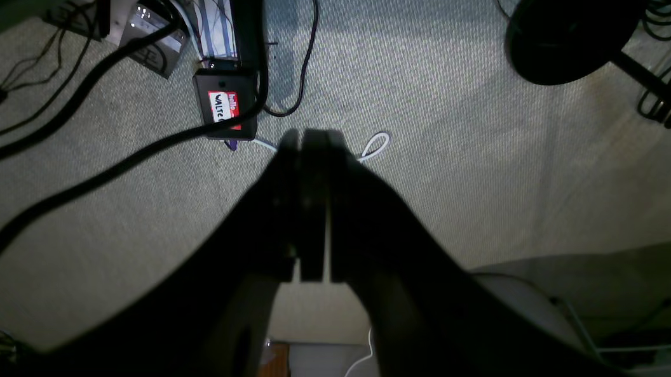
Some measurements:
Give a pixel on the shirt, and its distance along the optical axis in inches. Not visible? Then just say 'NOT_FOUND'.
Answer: NOT_FOUND
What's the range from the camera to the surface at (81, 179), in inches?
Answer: 28.4
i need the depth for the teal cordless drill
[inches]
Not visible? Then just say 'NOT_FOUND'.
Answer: NOT_FOUND
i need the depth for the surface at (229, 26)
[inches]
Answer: 19.9
